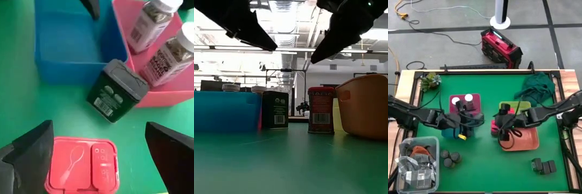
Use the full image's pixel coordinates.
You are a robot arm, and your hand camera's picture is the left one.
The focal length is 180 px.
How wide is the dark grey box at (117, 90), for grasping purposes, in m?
My estimate is 0.054 metres.
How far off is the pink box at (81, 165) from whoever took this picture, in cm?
Roughly 14.6 centimetres from the viewpoint.
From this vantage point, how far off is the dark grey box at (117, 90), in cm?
The dark grey box at (117, 90) sits about 20.3 centimetres away.
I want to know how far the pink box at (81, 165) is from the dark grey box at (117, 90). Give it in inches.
I'd say 3.8 inches.
